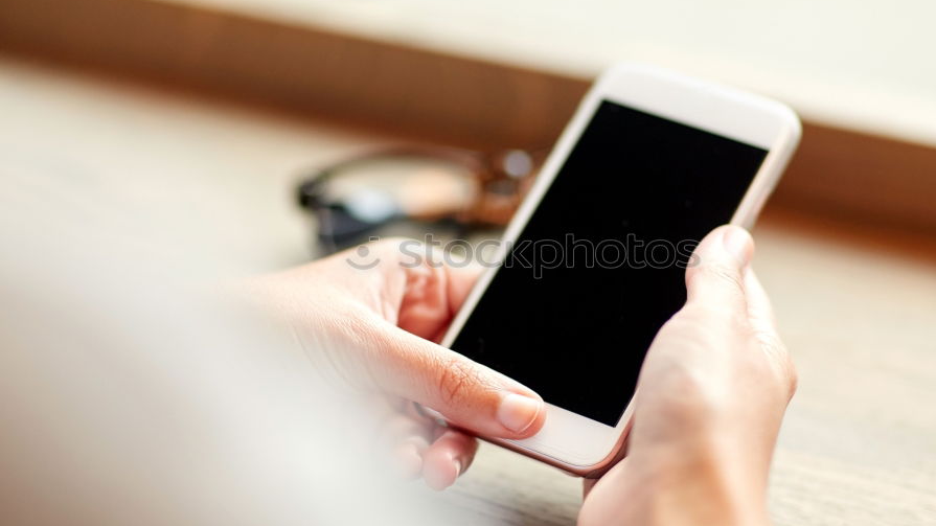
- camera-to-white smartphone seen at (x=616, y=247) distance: 42.1 centimeters
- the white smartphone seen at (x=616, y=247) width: 5.7 centimeters
